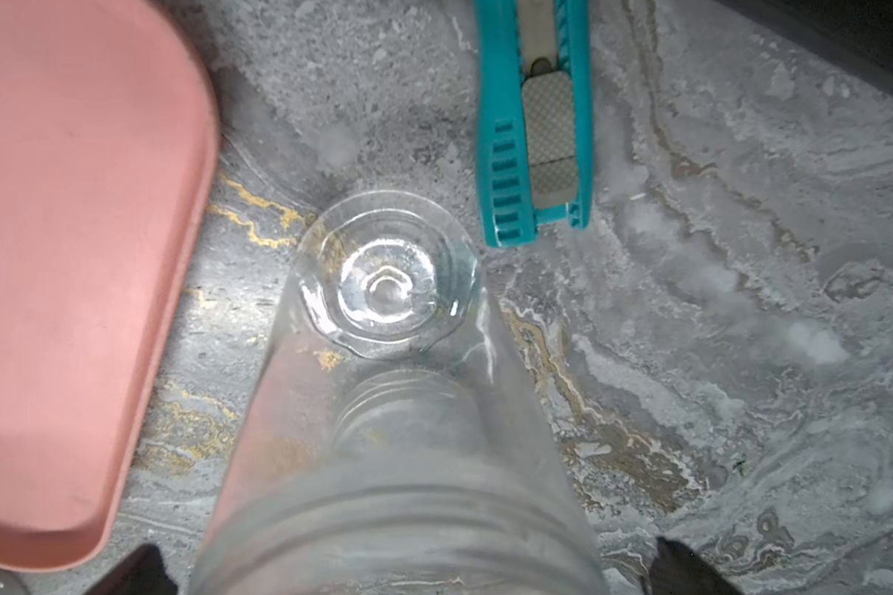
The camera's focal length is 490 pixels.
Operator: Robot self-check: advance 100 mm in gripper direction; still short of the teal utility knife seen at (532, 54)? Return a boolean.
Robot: False
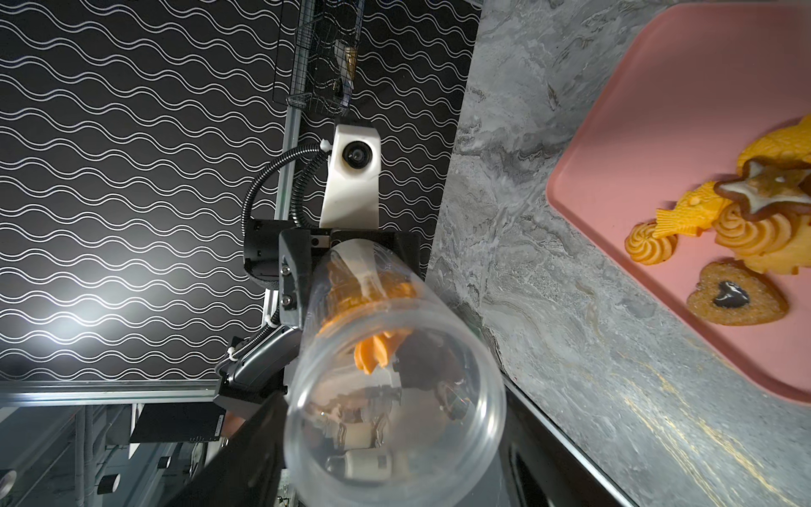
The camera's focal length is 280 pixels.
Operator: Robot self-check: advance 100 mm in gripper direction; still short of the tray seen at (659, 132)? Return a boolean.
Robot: True
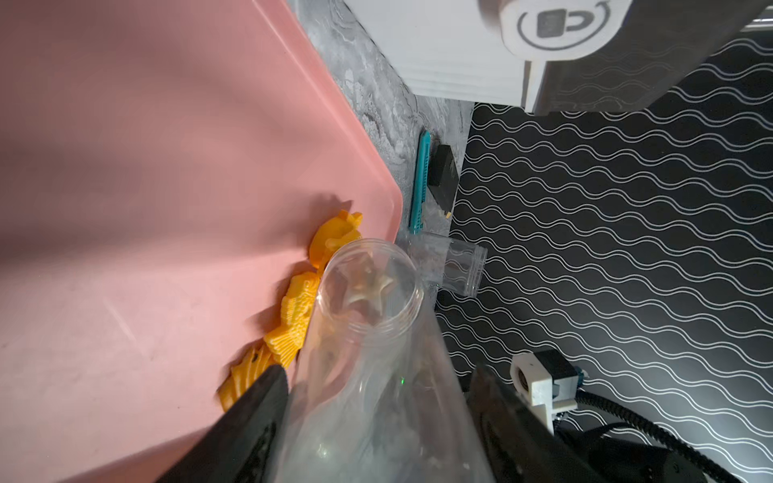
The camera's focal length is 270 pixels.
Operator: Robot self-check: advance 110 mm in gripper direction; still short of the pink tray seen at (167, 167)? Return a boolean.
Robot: False
